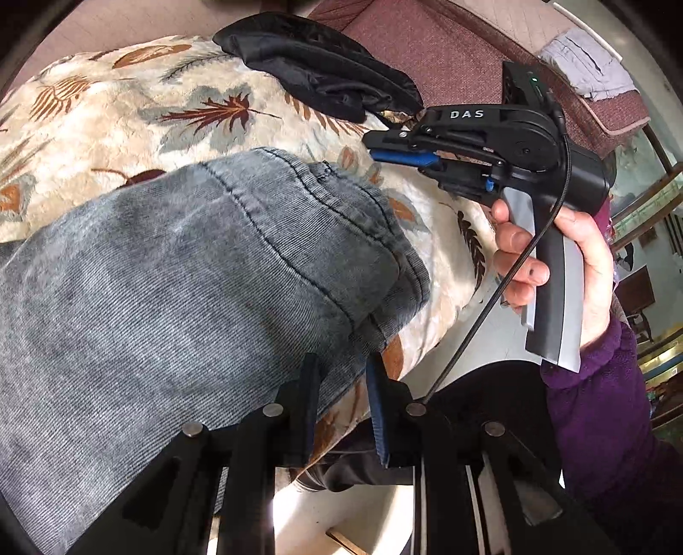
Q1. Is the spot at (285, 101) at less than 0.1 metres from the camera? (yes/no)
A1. no

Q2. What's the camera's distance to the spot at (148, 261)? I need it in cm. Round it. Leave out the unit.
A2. 11

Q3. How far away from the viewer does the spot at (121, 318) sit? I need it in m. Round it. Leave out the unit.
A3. 0.09

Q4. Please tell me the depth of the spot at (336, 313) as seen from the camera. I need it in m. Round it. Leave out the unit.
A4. 0.14

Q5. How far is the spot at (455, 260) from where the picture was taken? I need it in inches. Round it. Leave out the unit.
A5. 11

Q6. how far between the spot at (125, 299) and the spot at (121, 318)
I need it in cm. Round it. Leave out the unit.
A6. 1

